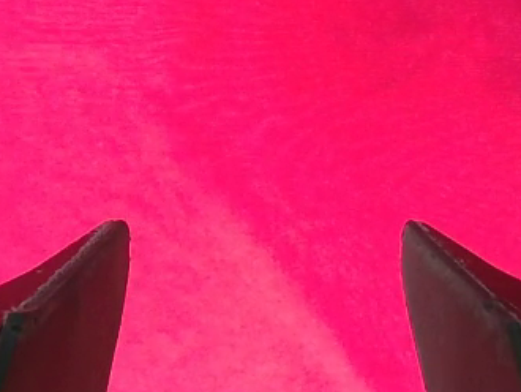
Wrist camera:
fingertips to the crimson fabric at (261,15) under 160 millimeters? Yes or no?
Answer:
Yes.
